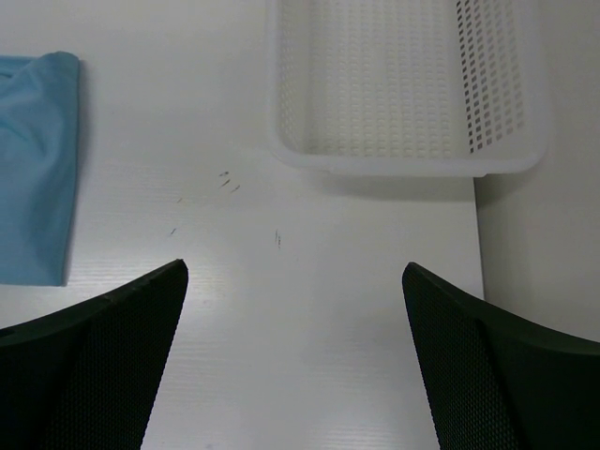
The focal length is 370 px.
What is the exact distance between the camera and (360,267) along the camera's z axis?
0.412 meters

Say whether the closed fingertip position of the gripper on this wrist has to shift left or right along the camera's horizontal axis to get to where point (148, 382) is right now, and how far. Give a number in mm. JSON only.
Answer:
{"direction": "left", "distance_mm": 44}

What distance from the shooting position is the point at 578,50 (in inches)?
12.30

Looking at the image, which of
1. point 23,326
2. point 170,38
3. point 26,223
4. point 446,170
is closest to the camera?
point 23,326

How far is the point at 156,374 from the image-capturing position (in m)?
0.121

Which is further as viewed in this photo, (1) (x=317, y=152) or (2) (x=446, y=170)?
(1) (x=317, y=152)

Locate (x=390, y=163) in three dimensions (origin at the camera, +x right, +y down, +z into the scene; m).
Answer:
(0.074, -0.053, 0.331)

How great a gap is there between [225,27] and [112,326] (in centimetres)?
46.6

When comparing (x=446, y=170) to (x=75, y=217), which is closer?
(x=446, y=170)

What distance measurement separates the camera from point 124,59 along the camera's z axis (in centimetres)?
45.2

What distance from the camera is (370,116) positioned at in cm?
44.2

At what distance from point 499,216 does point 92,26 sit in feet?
1.819

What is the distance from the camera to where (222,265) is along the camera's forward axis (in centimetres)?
40.7

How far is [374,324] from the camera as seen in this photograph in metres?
0.401

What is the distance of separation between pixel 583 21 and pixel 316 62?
10.50 inches

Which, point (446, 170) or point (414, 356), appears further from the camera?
point (414, 356)

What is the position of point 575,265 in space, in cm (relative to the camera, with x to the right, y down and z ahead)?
(23.4, 3.8, 31.9)

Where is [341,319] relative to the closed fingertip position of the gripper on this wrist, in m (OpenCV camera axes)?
(0.042, 0.086, 0.251)

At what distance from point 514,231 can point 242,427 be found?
0.358 m

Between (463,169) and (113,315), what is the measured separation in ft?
1.034

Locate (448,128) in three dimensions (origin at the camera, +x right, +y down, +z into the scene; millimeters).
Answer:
(169, -113, 442)

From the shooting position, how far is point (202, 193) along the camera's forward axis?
422mm

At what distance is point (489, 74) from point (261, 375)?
41.2 cm

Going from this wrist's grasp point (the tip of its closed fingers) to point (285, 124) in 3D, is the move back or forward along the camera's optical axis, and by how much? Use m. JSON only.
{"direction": "forward", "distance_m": 0.212}

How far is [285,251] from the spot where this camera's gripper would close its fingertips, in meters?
0.264

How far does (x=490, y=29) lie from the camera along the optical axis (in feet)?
1.340

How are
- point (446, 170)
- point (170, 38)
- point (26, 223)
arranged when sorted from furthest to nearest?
point (170, 38) > point (26, 223) > point (446, 170)
